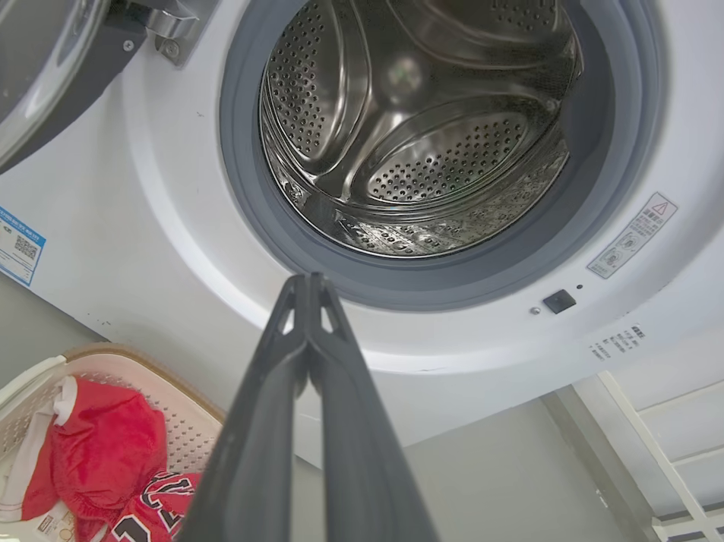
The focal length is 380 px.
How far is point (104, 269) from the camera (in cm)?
43.5
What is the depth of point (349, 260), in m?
0.434
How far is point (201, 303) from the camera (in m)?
0.434
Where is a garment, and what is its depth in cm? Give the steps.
Pixel: (90, 460)
Endpoints: (23, 439), (145, 486)
Span in the image = √((145 − 23)² + (486 − 439)²) = 131 px
Actual span ≈ 13.8 cm
Depth = focal length × actual span ÷ span in the image = 380 × 13.8 ÷ 131 = 40.0 cm
